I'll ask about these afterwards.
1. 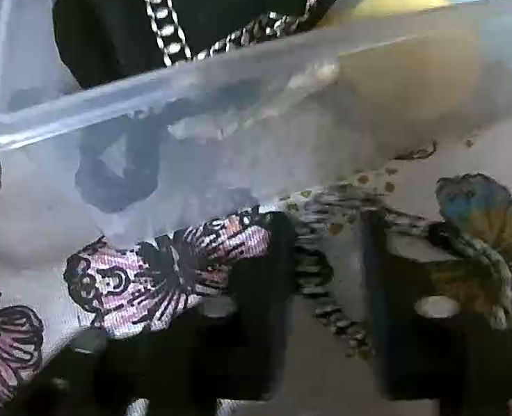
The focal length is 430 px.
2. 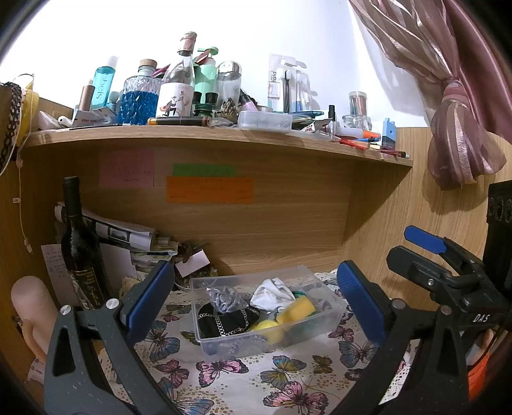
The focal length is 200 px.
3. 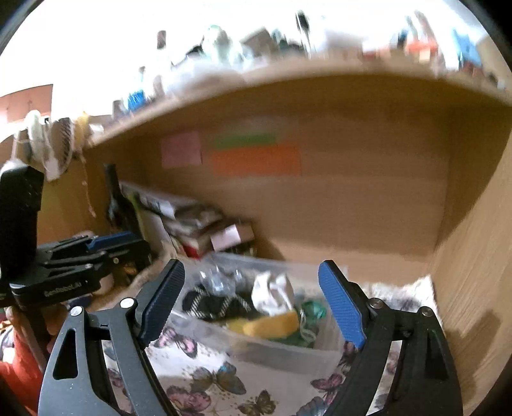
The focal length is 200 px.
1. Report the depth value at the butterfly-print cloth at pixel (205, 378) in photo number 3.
186 millimetres
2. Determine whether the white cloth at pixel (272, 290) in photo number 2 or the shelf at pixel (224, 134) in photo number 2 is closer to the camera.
The shelf
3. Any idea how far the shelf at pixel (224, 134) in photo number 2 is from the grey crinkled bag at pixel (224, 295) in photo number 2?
261 millimetres
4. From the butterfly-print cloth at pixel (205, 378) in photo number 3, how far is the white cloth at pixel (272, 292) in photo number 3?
155 millimetres
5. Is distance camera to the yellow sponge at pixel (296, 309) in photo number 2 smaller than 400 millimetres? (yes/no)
Yes
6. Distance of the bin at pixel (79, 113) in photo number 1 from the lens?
66 millimetres
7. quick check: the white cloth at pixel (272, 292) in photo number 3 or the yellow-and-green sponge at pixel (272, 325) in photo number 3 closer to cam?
The yellow-and-green sponge
